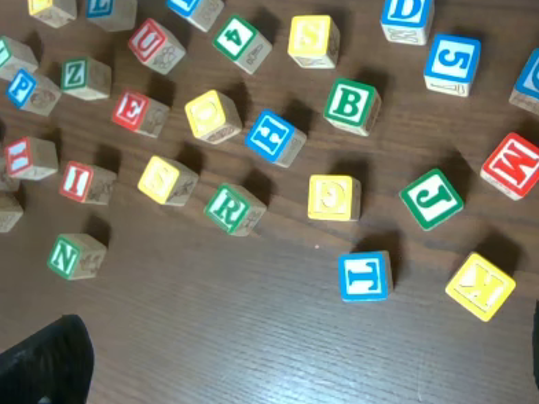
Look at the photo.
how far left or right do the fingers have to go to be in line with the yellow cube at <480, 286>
10.7 centimeters to the right, more or less.

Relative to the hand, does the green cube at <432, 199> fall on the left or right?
Going by the photo, right.

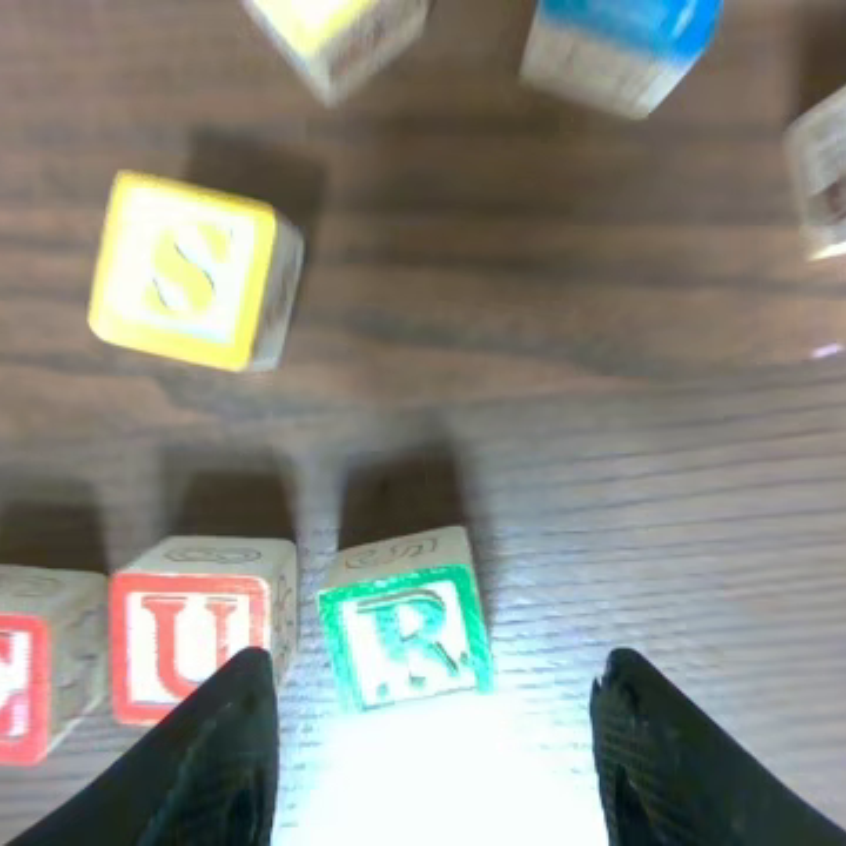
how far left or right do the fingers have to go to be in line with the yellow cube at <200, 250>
4.1 centimeters to the left, more or less.

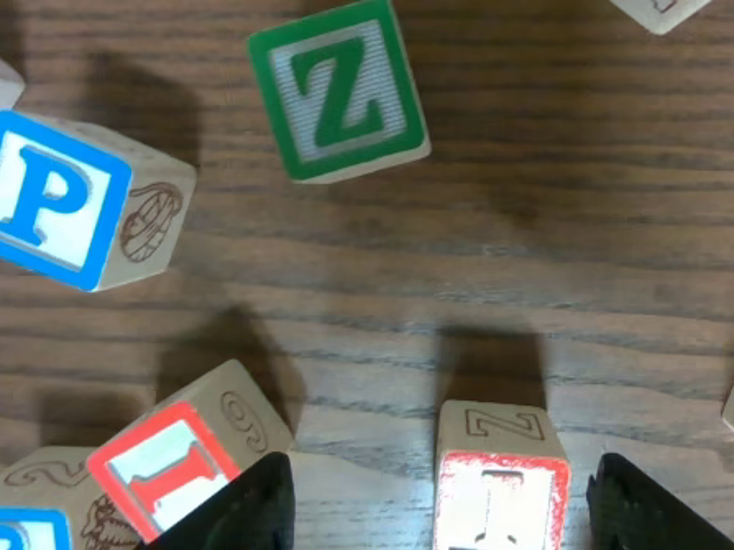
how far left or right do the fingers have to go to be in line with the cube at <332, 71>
2.0 centimeters to the left, more or less.

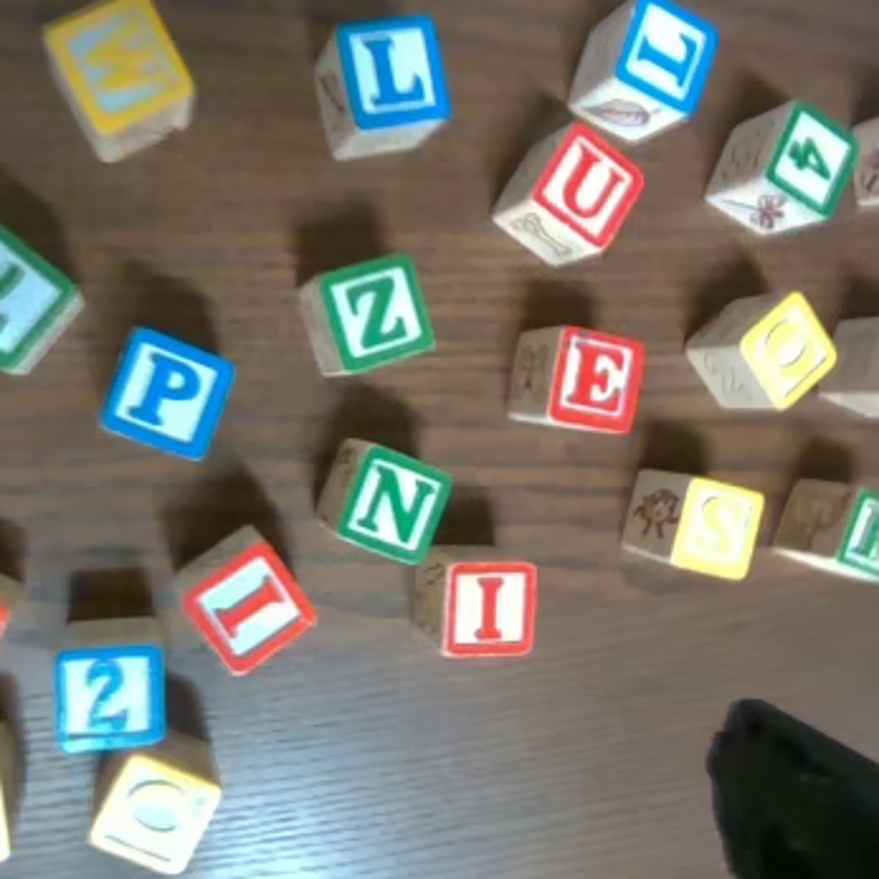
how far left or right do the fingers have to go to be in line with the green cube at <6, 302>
8.3 centimeters to the left, more or less.

